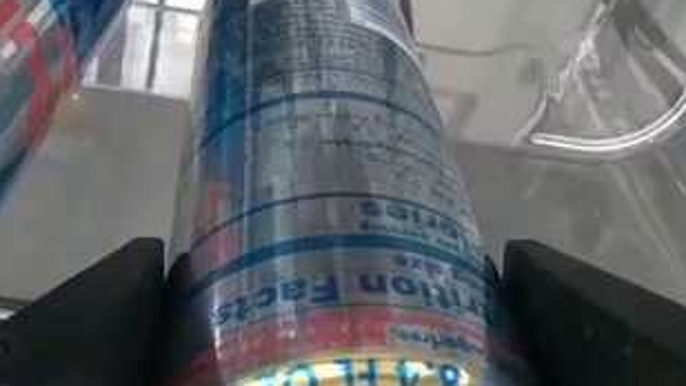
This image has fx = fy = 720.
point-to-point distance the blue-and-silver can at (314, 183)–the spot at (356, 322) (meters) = 0.021
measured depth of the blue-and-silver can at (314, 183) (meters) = 0.092
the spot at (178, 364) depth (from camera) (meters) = 0.082
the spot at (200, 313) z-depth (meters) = 0.085
